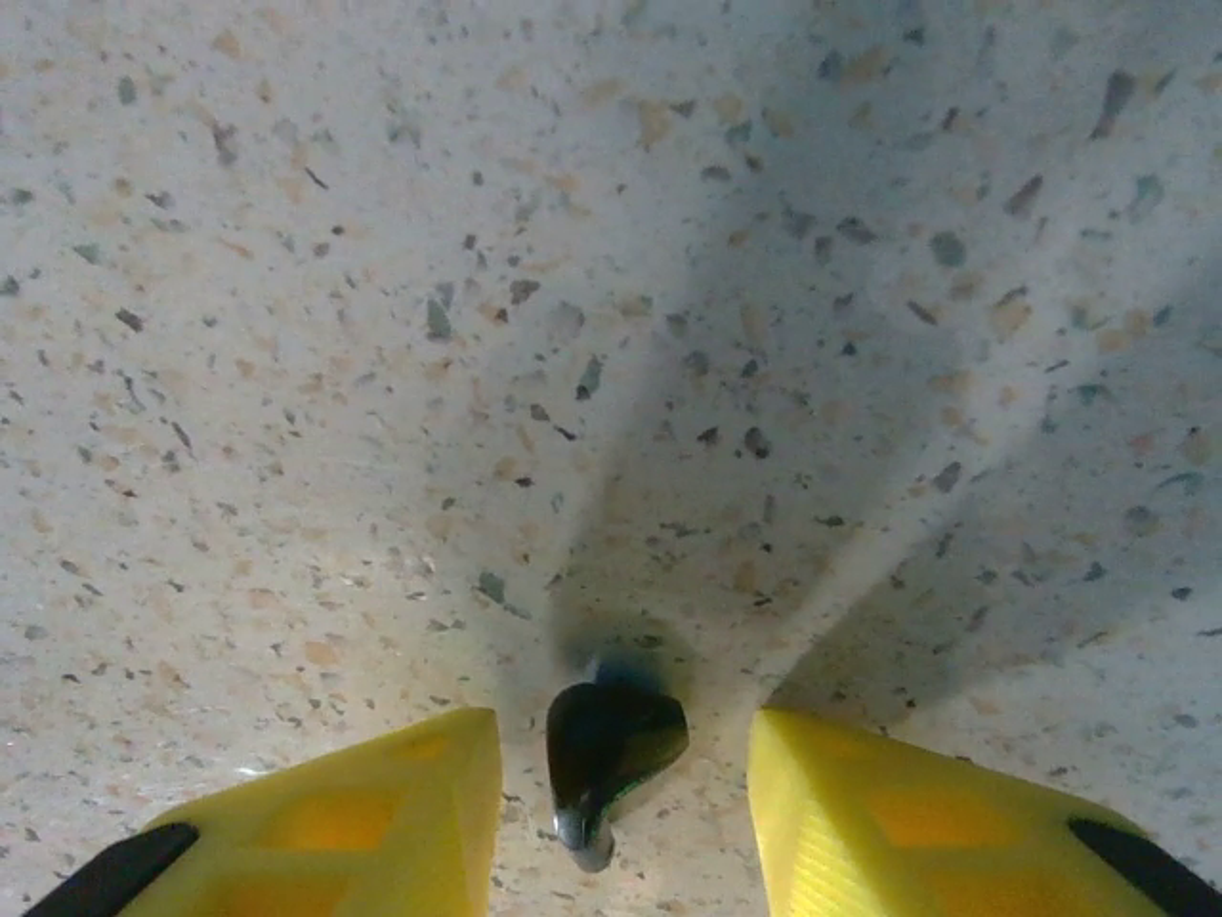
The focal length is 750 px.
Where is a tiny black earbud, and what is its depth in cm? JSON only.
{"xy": [608, 747], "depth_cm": 8.3}
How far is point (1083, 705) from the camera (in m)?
0.083
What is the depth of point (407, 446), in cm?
8.1
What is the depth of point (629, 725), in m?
0.084
